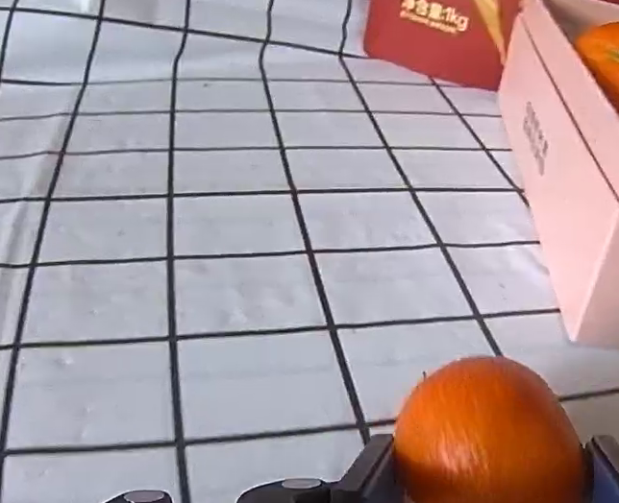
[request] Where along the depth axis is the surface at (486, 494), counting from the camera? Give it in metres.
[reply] 0.122 metres.
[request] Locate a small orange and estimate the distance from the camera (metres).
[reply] (489, 457), 0.123 metres
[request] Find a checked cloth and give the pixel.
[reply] (7, 222)
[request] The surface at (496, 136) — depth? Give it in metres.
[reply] 0.337 metres.
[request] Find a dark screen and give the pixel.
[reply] Not in frame.
